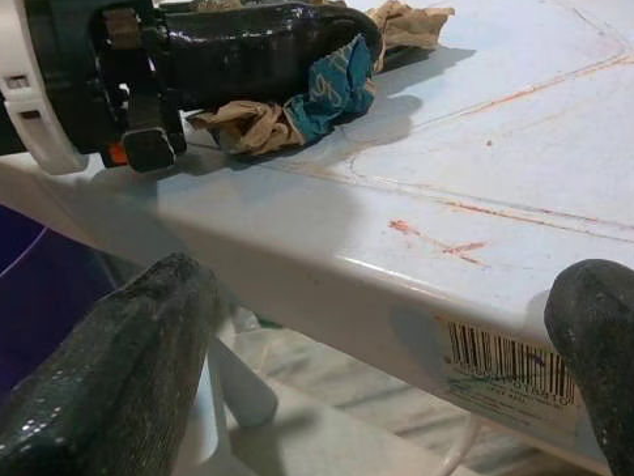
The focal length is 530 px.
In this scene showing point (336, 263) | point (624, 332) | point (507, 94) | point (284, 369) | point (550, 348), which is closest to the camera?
point (624, 332)

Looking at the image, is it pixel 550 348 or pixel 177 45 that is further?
pixel 177 45

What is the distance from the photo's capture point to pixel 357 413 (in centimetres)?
90.9

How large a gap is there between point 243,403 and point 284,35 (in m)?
0.81

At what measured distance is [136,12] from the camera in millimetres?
153

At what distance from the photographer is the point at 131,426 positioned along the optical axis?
0.06 meters

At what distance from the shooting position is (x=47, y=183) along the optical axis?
0.715ft

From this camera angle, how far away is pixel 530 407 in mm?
115

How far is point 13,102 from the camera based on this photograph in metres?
0.15

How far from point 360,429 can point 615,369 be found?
0.87 meters

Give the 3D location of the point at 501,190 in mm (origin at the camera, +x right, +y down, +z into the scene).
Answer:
(48, -13, 138)

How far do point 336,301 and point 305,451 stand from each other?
2.695 ft

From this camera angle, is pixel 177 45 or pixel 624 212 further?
pixel 177 45

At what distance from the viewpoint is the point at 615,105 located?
0.15 m

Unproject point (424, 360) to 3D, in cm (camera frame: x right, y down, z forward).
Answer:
(2.7, 3.1, 13.1)

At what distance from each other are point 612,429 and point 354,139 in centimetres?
12.4

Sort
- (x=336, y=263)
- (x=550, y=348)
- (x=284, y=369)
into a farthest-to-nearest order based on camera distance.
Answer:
1. (x=284, y=369)
2. (x=336, y=263)
3. (x=550, y=348)

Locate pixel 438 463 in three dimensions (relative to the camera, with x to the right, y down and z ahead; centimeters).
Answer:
(19.0, 35.3, 81.4)

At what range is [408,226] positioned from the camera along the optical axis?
137 mm

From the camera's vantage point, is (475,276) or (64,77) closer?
(475,276)

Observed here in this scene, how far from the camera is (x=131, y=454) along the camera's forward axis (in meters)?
0.06

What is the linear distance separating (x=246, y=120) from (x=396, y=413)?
804 millimetres

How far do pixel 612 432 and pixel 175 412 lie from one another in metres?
0.07
